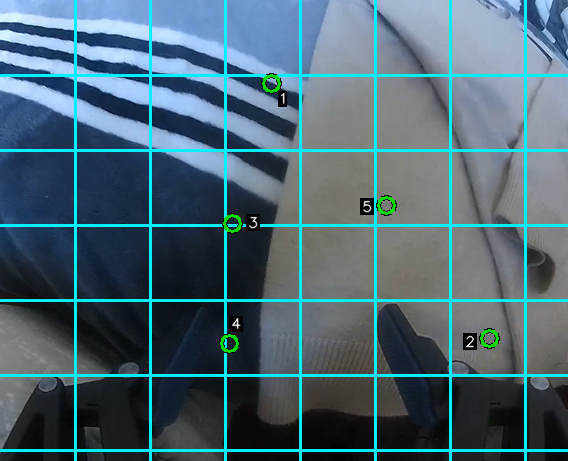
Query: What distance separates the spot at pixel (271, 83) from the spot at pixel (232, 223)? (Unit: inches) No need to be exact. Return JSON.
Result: {"result_in": 3}
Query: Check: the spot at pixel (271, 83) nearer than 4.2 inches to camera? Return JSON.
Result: {"result": false}
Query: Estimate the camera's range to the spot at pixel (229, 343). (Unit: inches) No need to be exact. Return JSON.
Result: {"result_in": 5}
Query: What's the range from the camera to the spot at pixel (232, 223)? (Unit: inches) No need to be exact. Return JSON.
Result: {"result_in": 5}
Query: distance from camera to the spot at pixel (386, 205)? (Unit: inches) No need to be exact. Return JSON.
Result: {"result_in": 6}
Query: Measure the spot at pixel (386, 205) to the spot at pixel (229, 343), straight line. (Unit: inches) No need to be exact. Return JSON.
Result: {"result_in": 4}
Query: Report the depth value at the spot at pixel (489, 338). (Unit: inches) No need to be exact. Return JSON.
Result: {"result_in": 5}
